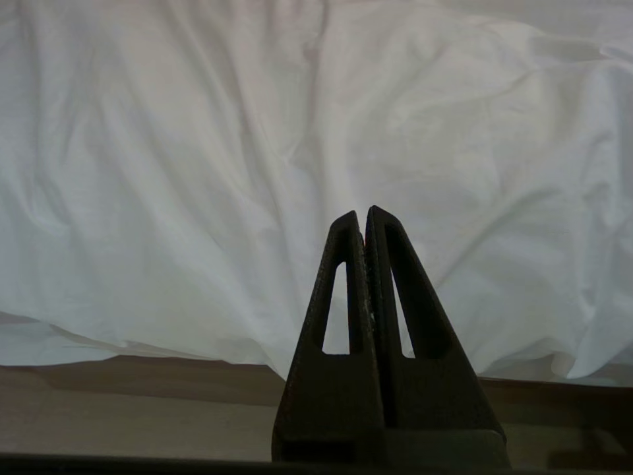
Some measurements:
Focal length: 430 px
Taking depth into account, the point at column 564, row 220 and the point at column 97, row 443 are 87 centimetres apart.
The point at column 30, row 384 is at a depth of 90 centimetres.
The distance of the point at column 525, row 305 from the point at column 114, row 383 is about 81 centimetres.
